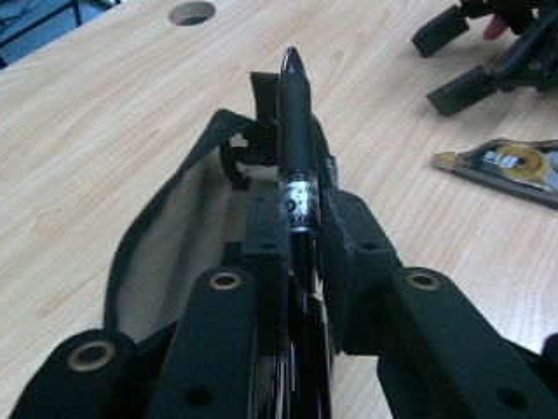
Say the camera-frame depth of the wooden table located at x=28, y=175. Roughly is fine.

27 centimetres

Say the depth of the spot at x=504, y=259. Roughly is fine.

22 centimetres

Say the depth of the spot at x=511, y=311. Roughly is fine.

20 centimetres

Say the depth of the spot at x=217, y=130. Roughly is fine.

20 centimetres

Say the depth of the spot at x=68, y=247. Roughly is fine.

24 centimetres

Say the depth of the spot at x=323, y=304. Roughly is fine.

9 centimetres

